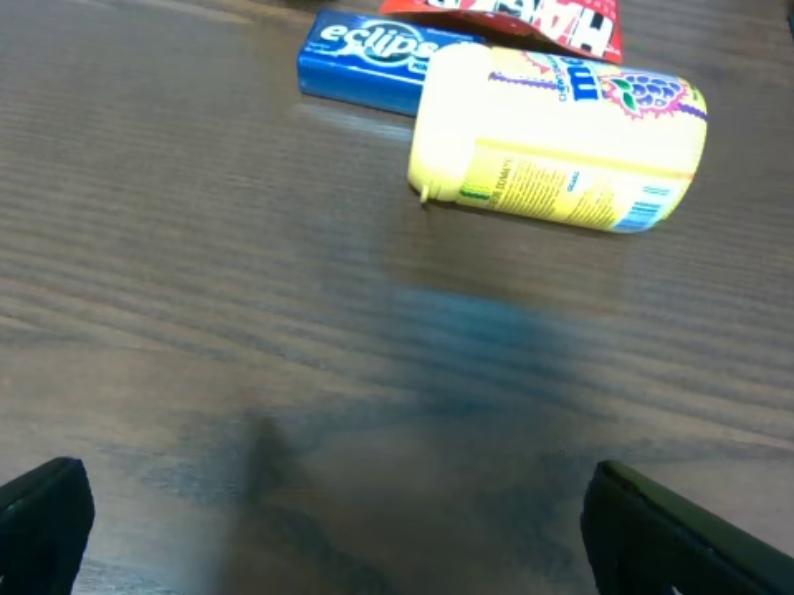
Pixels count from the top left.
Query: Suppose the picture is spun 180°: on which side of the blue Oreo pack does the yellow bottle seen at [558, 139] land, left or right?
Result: left
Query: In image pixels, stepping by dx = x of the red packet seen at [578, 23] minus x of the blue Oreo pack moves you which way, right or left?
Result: right
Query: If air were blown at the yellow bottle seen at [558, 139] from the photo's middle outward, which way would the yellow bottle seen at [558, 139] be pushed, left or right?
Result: right
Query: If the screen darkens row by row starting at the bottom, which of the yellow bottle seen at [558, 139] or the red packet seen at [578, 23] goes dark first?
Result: the yellow bottle
